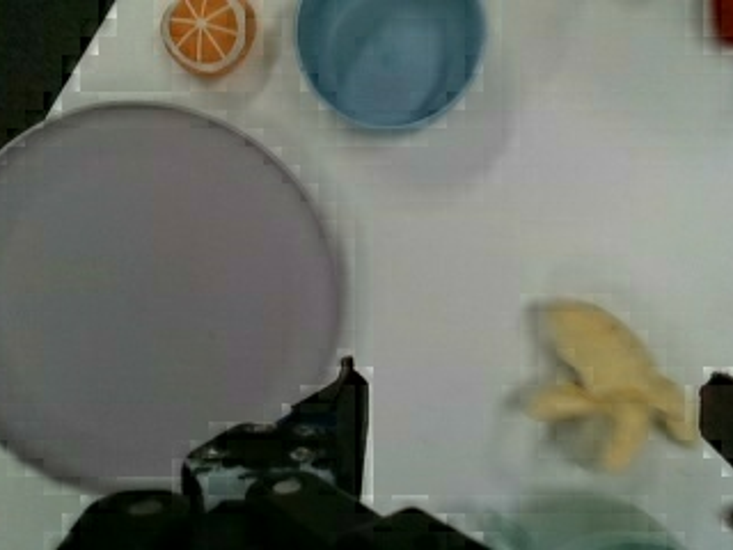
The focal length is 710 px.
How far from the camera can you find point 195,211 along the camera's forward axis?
0.432m

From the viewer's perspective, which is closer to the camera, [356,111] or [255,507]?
[255,507]

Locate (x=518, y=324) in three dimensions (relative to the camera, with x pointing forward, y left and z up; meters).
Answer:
(0.442, -0.096, -0.031)

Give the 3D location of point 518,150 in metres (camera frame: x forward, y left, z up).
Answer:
(0.437, -0.095, 0.078)

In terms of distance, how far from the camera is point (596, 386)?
42.8cm

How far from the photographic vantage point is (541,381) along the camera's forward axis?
44.2 cm

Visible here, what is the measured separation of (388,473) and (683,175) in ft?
0.862

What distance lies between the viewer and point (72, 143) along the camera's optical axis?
16.62 inches

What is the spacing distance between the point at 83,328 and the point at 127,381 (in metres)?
0.042

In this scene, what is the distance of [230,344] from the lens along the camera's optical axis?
0.439 meters

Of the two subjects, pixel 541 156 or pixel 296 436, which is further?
pixel 541 156

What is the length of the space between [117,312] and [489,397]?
236 mm

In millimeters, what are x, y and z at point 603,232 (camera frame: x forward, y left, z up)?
(438, -149, 27)

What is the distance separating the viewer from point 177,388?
17.39 inches

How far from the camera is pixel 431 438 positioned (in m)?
0.445

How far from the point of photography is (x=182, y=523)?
3.75 inches

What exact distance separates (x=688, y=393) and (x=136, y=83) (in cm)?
39.3

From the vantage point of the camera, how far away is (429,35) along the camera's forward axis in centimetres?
43.1

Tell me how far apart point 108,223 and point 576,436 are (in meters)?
0.315

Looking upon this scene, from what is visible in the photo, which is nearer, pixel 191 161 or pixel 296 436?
pixel 296 436

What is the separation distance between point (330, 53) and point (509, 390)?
0.781ft
